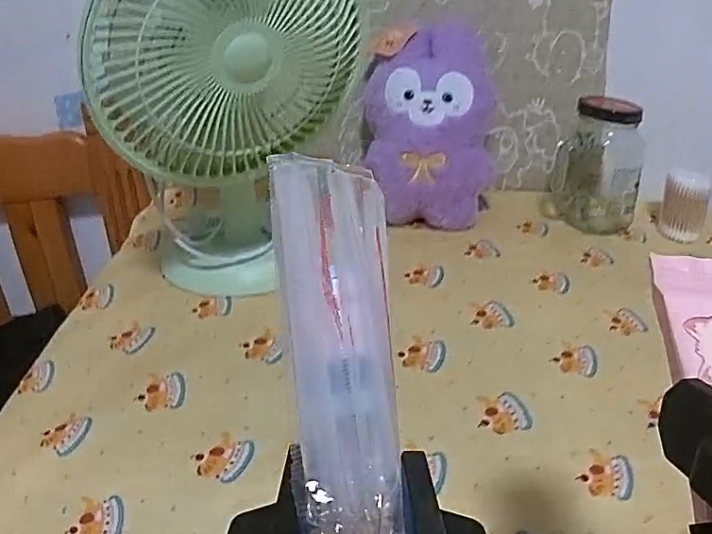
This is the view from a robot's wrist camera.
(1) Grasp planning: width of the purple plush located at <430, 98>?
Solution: 126mm
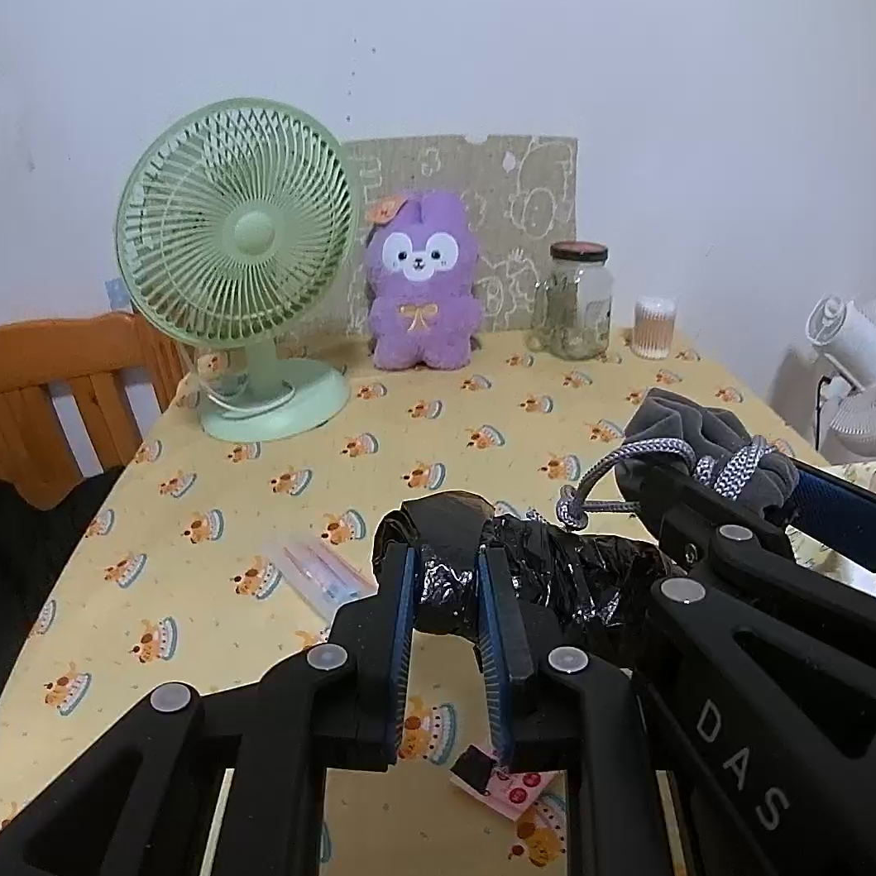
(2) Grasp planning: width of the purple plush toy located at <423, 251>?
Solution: 124mm
